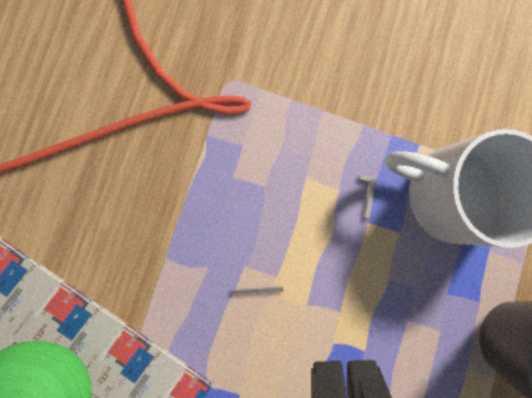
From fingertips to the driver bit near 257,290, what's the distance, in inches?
10.0 in

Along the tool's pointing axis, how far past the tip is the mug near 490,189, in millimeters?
280 mm

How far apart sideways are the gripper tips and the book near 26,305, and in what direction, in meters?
left 0.193 m

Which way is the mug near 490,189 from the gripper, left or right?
right

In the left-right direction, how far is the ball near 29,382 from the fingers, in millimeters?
left 159 mm

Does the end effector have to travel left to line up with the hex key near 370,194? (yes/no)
no

